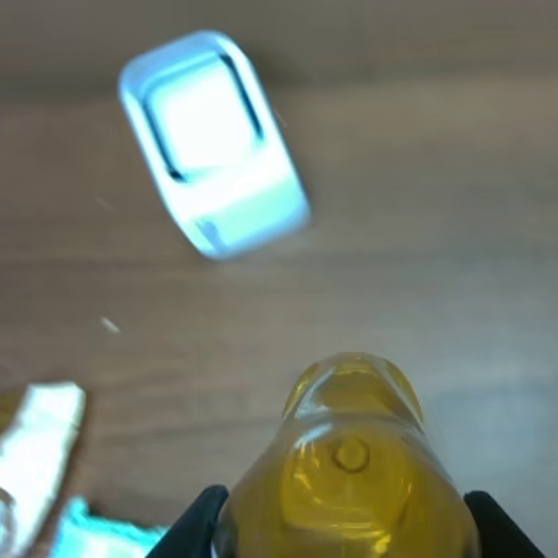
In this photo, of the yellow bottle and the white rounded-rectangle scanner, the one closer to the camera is the yellow bottle.
